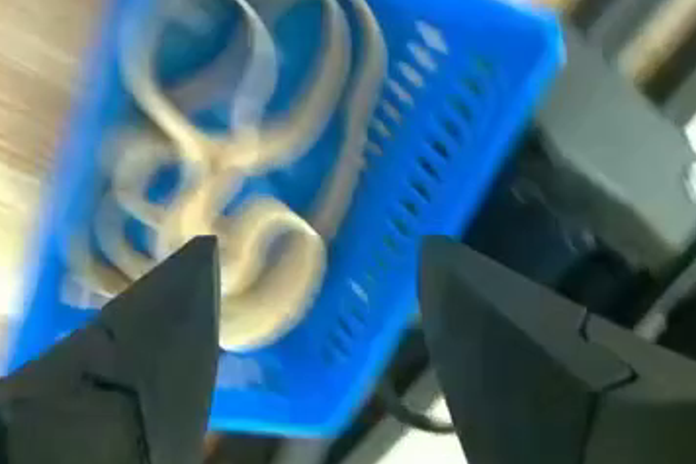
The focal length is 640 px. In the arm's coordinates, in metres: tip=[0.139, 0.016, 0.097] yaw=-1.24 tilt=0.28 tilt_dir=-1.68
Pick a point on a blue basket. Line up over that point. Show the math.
Blue basket: pixel (278, 169)
Going straight down, the gripper lands at: (221, 57)
Offset right in the image ≈ 0.019 m
Offset up in the image ≈ -0.041 m
Image right, in the arm's axes = (cos(yaw), sin(yaw)) = (cos(-1.24), sin(-1.24)) = (0.325, -0.946)
Image up, in the arm's axes = (-sin(yaw), cos(yaw)) = (0.946, 0.325)
Move = offset right × image right + offset up × image up = 0.019 × (0.325, -0.946) + (-0.041) × (0.946, 0.325) = (-0.033, -0.031) m
Goal = tip + move = (0.139, 0.016) + (-0.033, -0.031) = (0.106, -0.015) m
Length of the move = √((-0.033)² + (-0.031)²) = 0.045 m
Lined up before the move (within 0.02 m)? 0.045 ≥ 0.02, so no
